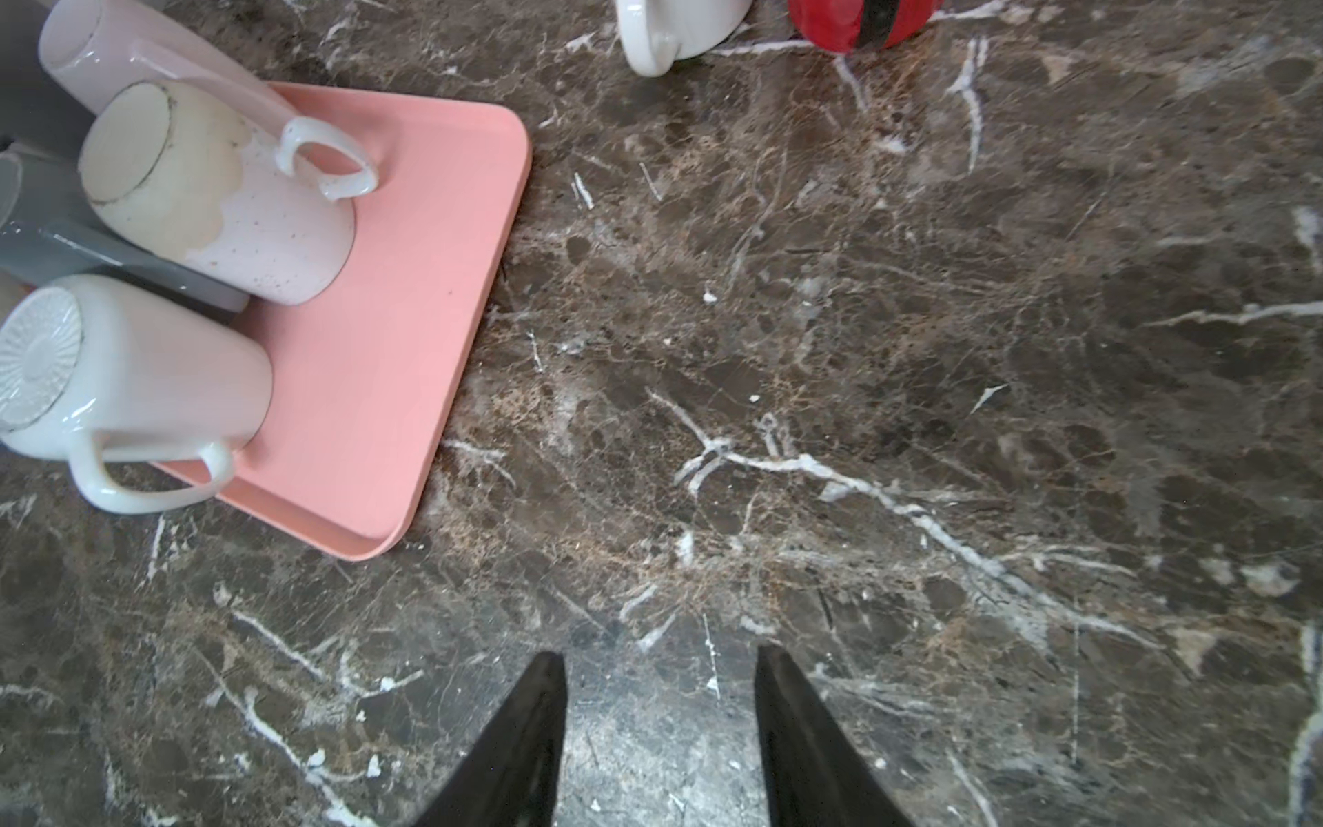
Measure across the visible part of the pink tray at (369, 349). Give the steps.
Physical size ≈ 28.0 cm
Edges: (332, 555), (406, 96)
Apparent size = √((406 - 332)² + (555 - 96)²) = 465 px
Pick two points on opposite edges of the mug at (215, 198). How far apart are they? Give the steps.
Physical size ≈ 8.3 cm
Edges: (188, 266), (248, 120)
Apparent size = √((248 - 188)² + (266 - 120)²) = 158 px
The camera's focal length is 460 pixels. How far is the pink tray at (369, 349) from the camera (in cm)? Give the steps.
Distance from the camera = focal length · physical size / apparent size = 460 · 28.0 / 465 = 27.7 cm
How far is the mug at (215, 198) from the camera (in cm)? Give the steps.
Distance from the camera = focal length · physical size / apparent size = 460 · 8.3 / 158 = 24.2 cm
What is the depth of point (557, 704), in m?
0.091
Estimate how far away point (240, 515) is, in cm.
30.3
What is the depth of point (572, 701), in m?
0.229
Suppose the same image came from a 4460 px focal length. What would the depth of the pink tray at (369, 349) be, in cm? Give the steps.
Distance from the camera = focal length · physical size / apparent size = 4460 · 28.0 / 465 = 268.6 cm
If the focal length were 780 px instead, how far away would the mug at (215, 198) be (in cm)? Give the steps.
Distance from the camera = focal length · physical size / apparent size = 780 · 8.3 / 158 = 41.0 cm
